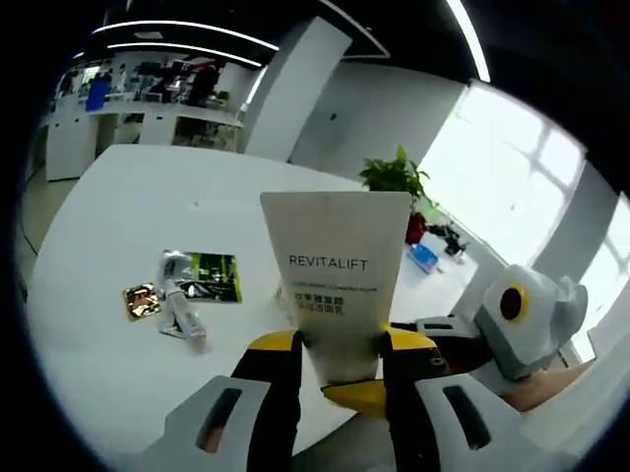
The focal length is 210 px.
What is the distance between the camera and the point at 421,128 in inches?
81.33

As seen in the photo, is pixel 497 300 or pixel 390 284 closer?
pixel 390 284

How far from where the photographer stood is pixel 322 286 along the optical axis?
3.30 inches

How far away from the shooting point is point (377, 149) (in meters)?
2.474

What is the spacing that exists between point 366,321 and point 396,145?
103.96 inches

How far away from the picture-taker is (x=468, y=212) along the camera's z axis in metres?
1.876

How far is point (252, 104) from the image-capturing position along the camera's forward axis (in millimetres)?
2237

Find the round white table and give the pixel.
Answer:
(108, 236)

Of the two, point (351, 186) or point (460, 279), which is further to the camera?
point (351, 186)

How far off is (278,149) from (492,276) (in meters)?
3.117

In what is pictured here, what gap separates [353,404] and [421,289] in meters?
0.635

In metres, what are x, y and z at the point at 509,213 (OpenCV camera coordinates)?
(1.760, -0.290, 1.554)

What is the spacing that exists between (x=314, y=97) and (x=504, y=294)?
10.038ft

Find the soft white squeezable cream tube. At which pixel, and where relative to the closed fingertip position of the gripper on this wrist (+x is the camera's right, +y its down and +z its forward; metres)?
(336, 285), offset (0.003, -0.033, -0.042)

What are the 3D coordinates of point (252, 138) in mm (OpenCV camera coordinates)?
(-1076, -1353, 2309)

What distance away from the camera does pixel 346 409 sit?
243mm

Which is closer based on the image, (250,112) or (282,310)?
(282,310)

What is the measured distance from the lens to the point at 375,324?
92 mm

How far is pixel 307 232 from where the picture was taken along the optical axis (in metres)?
0.075
